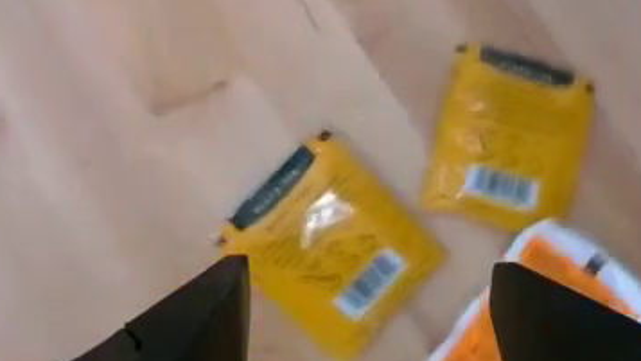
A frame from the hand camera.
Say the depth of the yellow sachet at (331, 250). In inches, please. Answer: 9.2 in.
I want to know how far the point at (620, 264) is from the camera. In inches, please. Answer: 9.7 in.
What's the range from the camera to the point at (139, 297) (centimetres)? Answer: 23.0 cm.
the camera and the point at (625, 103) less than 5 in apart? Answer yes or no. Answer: No.
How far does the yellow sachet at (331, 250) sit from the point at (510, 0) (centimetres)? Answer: 13.7 cm.
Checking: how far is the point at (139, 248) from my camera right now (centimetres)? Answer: 23.2 cm.
